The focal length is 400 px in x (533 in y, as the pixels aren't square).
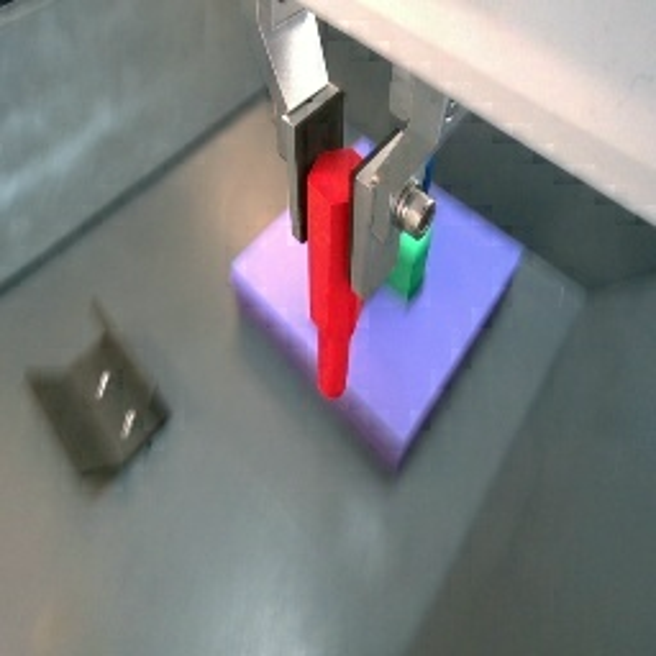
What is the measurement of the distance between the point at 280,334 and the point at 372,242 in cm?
30.1

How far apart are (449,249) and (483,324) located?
7.0cm

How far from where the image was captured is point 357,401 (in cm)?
36.3

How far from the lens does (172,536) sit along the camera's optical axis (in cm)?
36.0

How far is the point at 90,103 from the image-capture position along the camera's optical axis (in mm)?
541

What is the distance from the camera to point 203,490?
0.38m

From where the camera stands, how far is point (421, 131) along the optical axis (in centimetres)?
10.1

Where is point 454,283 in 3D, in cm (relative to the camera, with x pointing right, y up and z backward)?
(14.0, 3.5, -41.7)

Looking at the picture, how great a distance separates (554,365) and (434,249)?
16.1 centimetres

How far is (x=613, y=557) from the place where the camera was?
0.26m

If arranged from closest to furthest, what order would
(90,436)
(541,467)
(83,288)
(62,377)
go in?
(541,467), (90,436), (62,377), (83,288)

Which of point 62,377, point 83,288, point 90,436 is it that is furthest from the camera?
point 83,288

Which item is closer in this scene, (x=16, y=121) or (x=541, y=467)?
(x=541, y=467)

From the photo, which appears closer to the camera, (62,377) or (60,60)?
(62,377)

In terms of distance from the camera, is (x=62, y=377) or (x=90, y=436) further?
(x=62, y=377)

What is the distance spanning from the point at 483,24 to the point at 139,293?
0.49 m

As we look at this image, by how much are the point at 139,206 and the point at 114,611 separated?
0.39m

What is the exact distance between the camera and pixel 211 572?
34.7cm

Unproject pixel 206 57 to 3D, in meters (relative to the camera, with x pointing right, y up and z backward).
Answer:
(-0.179, 0.318, -0.622)

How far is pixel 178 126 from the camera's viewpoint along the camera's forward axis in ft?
1.96

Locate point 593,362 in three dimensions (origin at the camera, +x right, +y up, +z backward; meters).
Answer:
(0.271, -0.026, -0.393)

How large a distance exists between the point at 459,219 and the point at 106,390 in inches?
16.33

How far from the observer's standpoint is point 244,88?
653mm
